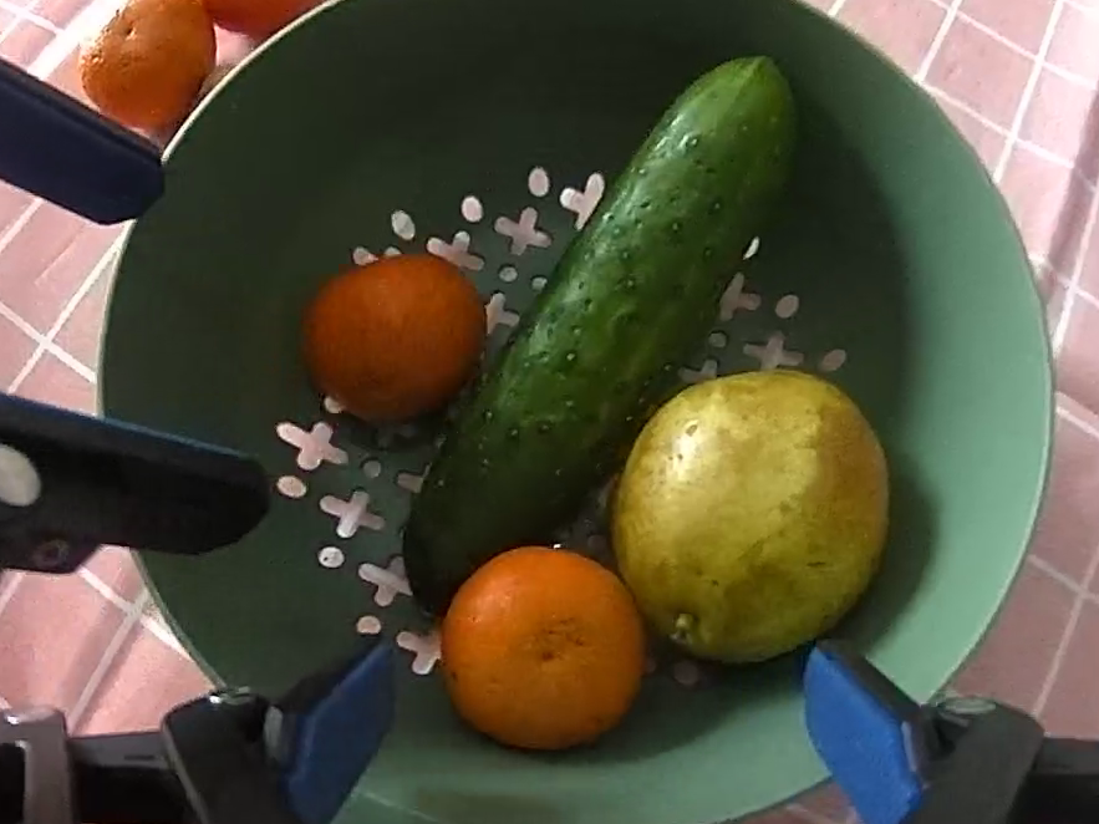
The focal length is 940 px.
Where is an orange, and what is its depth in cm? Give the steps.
Location: (544, 632)
Endpoints: (441, 648), (646, 648)
Apparent span = 646 − 441 = 205 px
Physical span ≈ 4.3 cm
Depth = focal length × physical span / apparent span = 940 × 4.3 / 205 = 19.7 cm
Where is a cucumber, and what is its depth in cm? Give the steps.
Location: (627, 308)
Endpoints: (425, 606), (782, 76)
Apparent span = √((782 − 425)² + (606 − 76)²) = 639 px
Physical span ≈ 15.0 cm
Depth = focal length × physical span / apparent span = 940 × 15.0 / 639 = 22.1 cm
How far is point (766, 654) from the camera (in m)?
0.193
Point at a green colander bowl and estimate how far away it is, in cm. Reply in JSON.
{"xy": [462, 105], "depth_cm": 23.0}
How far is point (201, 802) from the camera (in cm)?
7.1
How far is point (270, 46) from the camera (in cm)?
18.5
